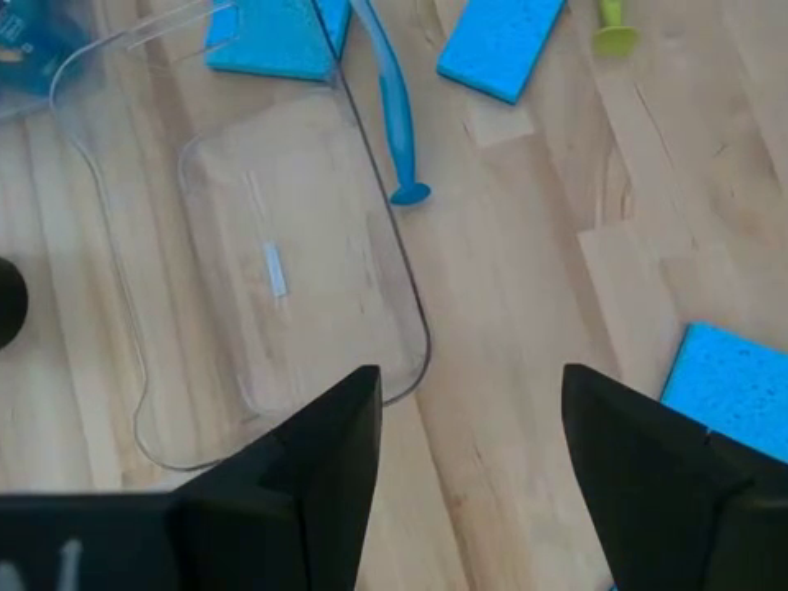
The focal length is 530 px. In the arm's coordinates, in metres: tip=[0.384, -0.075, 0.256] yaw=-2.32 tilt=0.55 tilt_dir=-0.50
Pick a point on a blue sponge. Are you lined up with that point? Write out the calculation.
Blue sponge: pixel (491, 51)
Where the gripper would land: (501, 397)
Offset right in the image ≈ 0.001 m
Offset up in the image ≈ 0.238 m
Image right, in the arm's axes = (cos(yaw), sin(yaw)) = (cos(-2.32), sin(-2.32)) = (-0.681, -0.732)
Image up, in the arm's axes = (-sin(yaw), cos(yaw)) = (0.732, -0.681)
Move = offset right × image right + offset up × image up = 0.001 × (-0.681, -0.732) + 0.238 × (0.732, -0.681) = (0.174, -0.163) m
Target = tip + move = (0.384, -0.075) + (0.174, -0.163) = (0.558, -0.238) m
Length of the move = √(0.174² + (-0.163)²) = 0.238 m
Lined up (within 0.02 m)? 0.238 ≥ 0.02, so no
